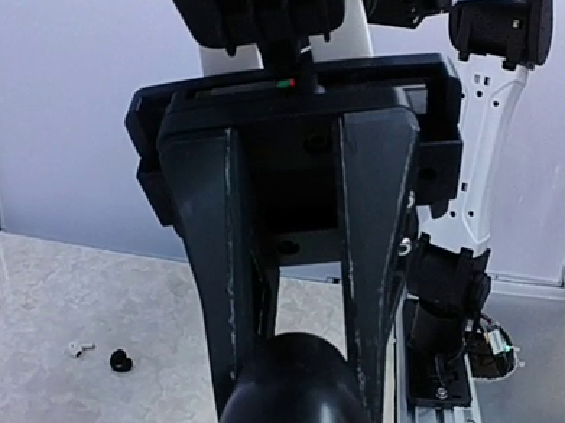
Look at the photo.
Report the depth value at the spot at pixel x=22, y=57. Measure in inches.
29.6 inches.
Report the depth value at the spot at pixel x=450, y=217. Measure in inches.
19.0 inches.
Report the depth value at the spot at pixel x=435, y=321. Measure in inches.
20.8 inches.
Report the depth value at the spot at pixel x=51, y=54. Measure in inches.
29.2 inches.
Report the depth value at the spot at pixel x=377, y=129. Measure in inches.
4.9 inches.
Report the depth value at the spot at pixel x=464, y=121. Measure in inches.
18.4 inches.
